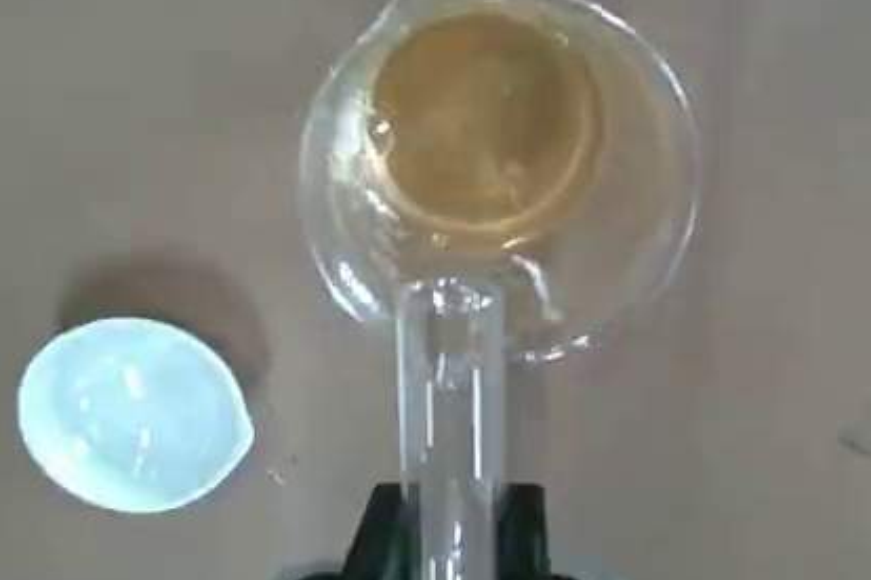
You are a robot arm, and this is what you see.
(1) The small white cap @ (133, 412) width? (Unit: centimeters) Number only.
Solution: 6.7
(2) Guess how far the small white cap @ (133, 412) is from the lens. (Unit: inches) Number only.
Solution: 9.9
